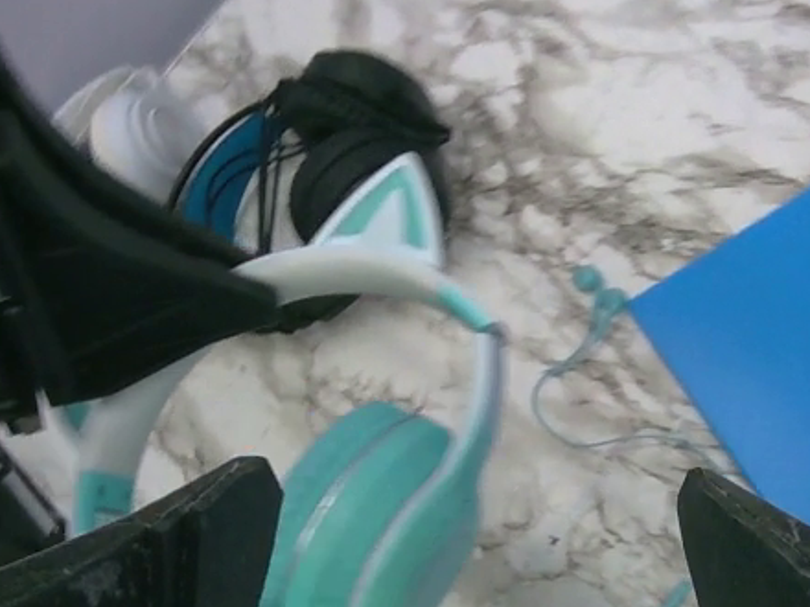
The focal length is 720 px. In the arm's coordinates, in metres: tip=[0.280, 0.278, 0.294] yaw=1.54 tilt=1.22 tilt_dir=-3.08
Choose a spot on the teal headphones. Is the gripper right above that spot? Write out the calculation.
Teal headphones: at (378, 519)
Going straight down, the gripper lands at: (624, 583)
Error right in the image ≈ -0.048 m
Error up in the image ≈ 0.006 m
Image right, in the arm's axes = (cos(yaw), sin(yaw)) = (cos(1.54), sin(1.54)) = (0.031, 1.000)
Image up, in the arm's axes = (-sin(yaw), cos(yaw)) = (-1.000, 0.031)
Move = error right × image right + error up × image up = -0.048 × (0.031, 1.000) + 0.006 × (-1.000, 0.031) = (-0.007, -0.048) m
Goal = tip + move = (0.280, 0.278) + (-0.007, -0.048) = (0.273, 0.230) m
Length of the move = √((-0.007)² + (-0.048)²) = 0.049 m
Lined up (within 0.02 m)? 0.049 ≥ 0.02, so no
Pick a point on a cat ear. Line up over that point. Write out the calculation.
Cat ear: at (391, 212)
Going straight down, the gripper lands at: (624, 583)
Error right in the image ≈ -0.055 m
Error up in the image ≈ 0.123 m
Image right, in the arm's axes = (cos(yaw), sin(yaw)) = (cos(1.54), sin(1.54)) = (0.031, 1.000)
Image up, in the arm's axes = (-sin(yaw), cos(yaw)) = (-1.000, 0.031)
Move = error right × image right + error up × image up = -0.055 × (0.031, 1.000) + 0.123 × (-1.000, 0.031) = (-0.125, -0.051) m
Goal = tip + move = (0.280, 0.278) + (-0.125, -0.051) = (0.155, 0.227) m
Length of the move = √((-0.125)² + (-0.051)²) = 0.135 m
Lined up already (within 0.02 m)? 0.135 ≥ 0.02, so no
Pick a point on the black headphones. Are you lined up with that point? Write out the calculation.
Black headphones: at (354, 111)
Going straight down, the gripper lands at: (624, 583)
Error right in the image ≈ -0.129 m
Error up in the image ≈ 0.272 m
Image right, in the arm's axes = (cos(yaw), sin(yaw)) = (cos(1.54), sin(1.54)) = (0.031, 1.000)
Image up, in the arm's axes = (-sin(yaw), cos(yaw)) = (-1.000, 0.031)
Move = error right × image right + error up × image up = -0.129 × (0.031, 1.000) + 0.272 × (-1.000, 0.031) = (-0.276, -0.121) m
Goal = tip + move = (0.280, 0.278) + (-0.276, -0.121) = (0.004, 0.157) m
Length of the move = √((-0.276)² + (-0.121)²) = 0.301 m
Lined up (within 0.02 m)? 0.301 ≥ 0.02, so no
